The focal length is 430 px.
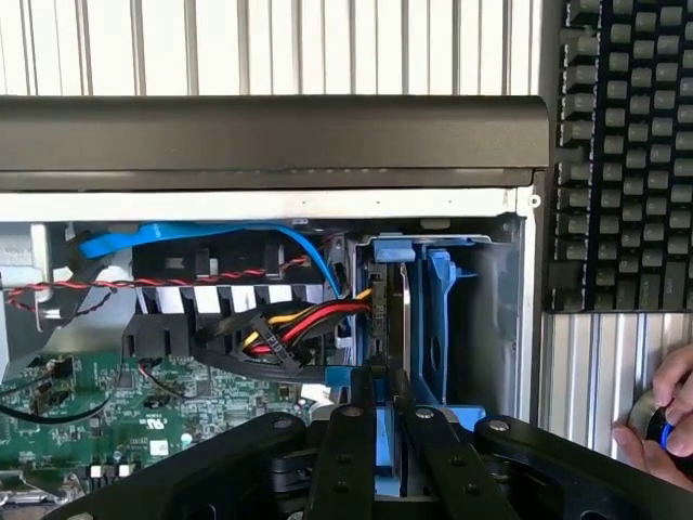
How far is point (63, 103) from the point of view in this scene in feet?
0.52

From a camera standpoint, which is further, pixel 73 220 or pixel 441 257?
pixel 441 257

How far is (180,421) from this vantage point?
326 mm

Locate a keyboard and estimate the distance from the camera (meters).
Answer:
[628, 152], 0.305 meters

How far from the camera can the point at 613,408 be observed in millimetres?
362

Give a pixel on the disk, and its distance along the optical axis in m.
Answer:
(392,326), 0.188 m

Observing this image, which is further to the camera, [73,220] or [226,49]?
[226,49]

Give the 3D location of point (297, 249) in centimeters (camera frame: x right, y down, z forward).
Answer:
(-2.6, -0.8, 22.9)

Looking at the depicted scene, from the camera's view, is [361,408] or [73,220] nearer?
[361,408]

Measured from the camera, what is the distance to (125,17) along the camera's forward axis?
0.32 metres

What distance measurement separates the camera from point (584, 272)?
12.58 inches

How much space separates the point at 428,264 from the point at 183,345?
0.14 metres

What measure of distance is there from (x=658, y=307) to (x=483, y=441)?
0.998ft

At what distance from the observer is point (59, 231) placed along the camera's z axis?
6.94 inches

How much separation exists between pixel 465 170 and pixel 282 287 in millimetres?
119

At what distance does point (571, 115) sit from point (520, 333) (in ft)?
0.68

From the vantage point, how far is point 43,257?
0.17 m

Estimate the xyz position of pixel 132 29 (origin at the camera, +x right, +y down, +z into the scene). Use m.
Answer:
(-0.162, -0.178, 0.319)

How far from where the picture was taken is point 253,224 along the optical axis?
7.75 inches
